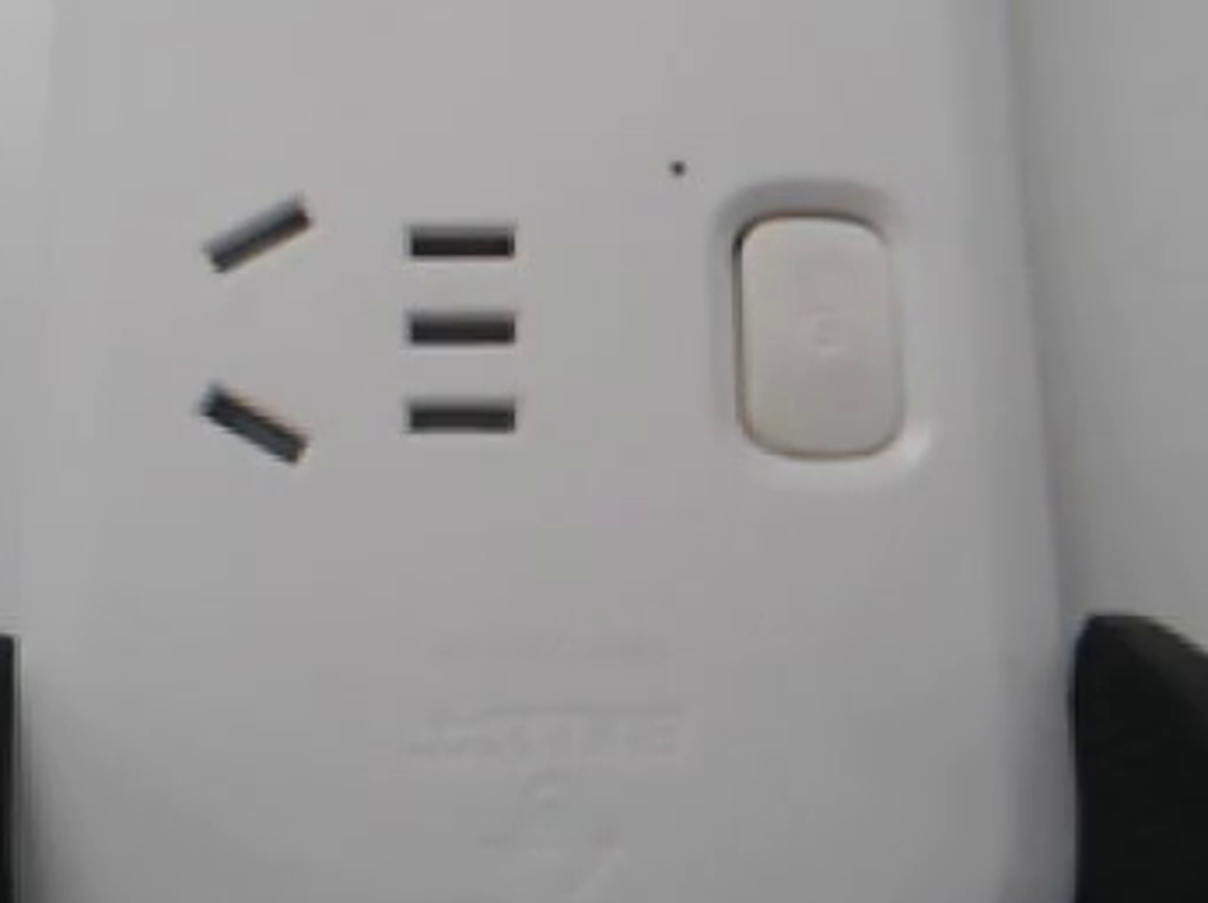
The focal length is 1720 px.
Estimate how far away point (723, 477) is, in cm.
11.1
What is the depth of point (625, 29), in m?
0.12
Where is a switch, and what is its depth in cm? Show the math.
Pixel: (821, 334)
Opposite edges: (822, 218), (822, 456)
Apparent size = 456 - 218 = 238 px
True size ~ 1.6 cm
Depth = focal length * true size / apparent size = 1720 * 1.6 / 238 = 11.6 cm
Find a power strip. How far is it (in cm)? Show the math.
Pixel: (547, 652)
Opposite edges: (54, 355), (1027, 355)
Apparent size = 1027 - 54 = 973 px
True size ~ 6.5 cm
Depth = focal length * true size / apparent size = 1720 * 6.5 / 973 = 11.5 cm
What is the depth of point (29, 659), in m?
0.11
